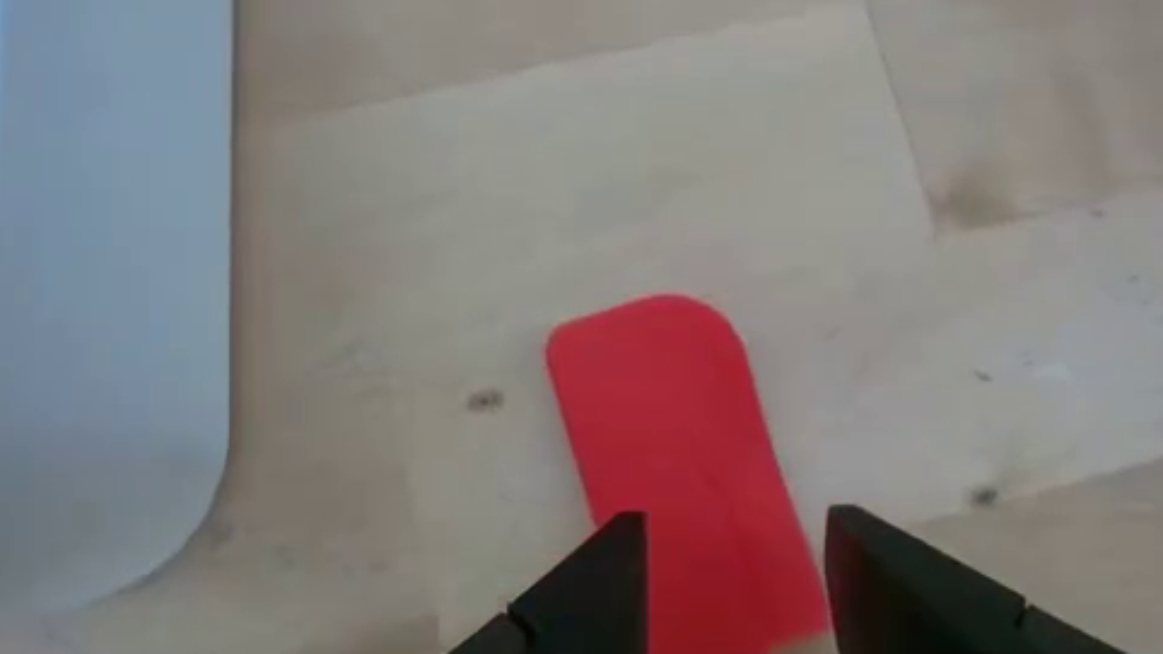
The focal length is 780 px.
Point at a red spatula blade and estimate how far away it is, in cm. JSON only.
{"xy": [684, 481], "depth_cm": 12.6}
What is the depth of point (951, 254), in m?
0.135
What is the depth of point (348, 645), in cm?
12.3
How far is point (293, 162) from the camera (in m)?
0.132
